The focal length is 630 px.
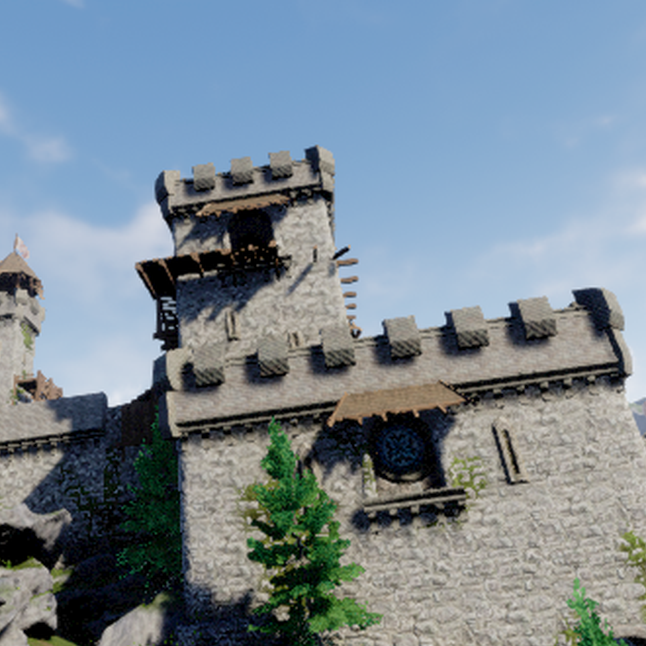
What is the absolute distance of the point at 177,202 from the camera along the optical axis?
130 ft

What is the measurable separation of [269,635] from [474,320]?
15.8 m

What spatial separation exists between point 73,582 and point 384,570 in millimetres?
20405

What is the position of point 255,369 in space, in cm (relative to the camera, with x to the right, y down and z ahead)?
(-327, 212, 2894)

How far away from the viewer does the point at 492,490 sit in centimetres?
2698

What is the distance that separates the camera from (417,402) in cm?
2754

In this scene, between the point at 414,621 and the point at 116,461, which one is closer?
the point at 414,621

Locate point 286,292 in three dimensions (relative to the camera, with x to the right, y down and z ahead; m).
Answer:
(-2.33, -1.82, 37.14)

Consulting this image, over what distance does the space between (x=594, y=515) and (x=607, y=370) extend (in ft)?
20.4

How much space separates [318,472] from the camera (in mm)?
27243

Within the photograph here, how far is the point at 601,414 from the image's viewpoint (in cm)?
2826

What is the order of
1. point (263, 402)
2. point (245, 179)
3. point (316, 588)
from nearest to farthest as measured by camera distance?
1. point (316, 588)
2. point (263, 402)
3. point (245, 179)

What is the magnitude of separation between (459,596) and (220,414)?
12.1m

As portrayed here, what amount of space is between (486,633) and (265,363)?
1370 centimetres

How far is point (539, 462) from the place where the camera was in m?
27.4

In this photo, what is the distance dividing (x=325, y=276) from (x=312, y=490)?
16.9 meters

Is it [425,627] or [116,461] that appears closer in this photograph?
[425,627]

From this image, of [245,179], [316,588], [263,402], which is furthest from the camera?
[245,179]

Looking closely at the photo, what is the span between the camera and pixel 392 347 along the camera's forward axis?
2880cm

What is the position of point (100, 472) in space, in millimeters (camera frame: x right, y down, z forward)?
(-14914, 9946, 40590)

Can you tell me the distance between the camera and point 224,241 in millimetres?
38494

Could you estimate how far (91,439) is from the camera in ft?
136

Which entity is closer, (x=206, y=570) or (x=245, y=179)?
(x=206, y=570)
